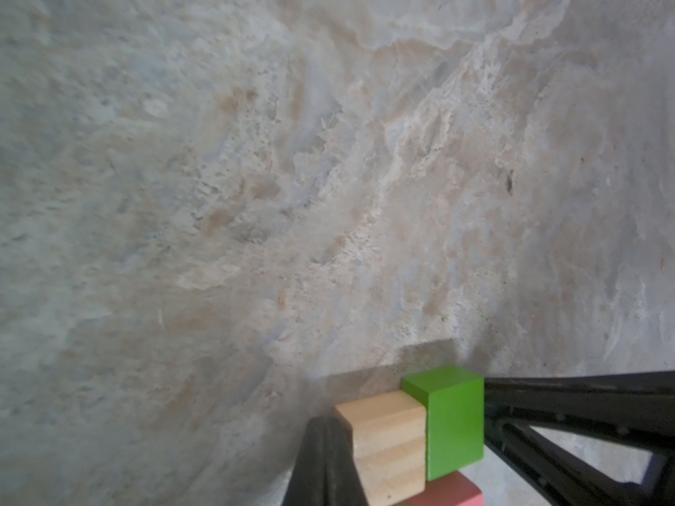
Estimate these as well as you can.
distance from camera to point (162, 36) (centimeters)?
roughly 7.8 cm
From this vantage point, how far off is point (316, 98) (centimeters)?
roughly 9.9 cm
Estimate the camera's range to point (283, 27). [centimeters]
roughly 9.4 cm
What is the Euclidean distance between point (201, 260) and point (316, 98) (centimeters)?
roughly 6.3 cm
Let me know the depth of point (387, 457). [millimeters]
roughly 92 mm
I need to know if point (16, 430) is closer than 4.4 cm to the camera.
no
